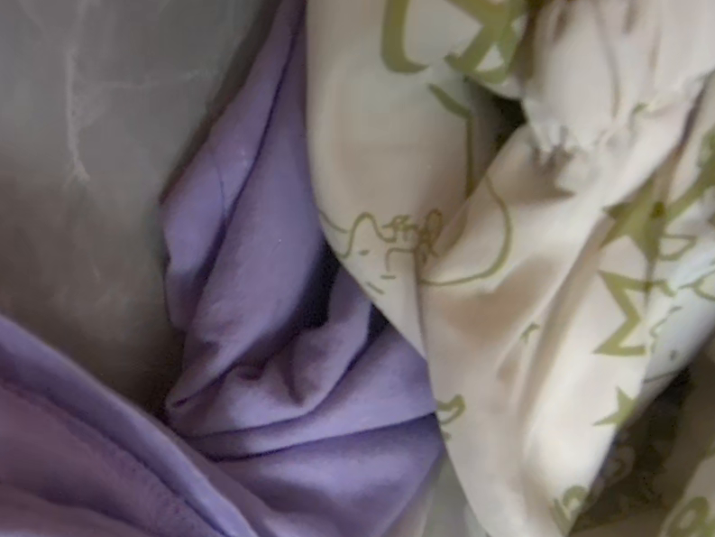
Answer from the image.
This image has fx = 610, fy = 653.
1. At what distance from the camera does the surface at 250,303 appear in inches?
I'd estimate 5.2 inches.
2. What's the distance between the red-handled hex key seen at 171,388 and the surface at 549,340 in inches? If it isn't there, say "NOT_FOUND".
NOT_FOUND
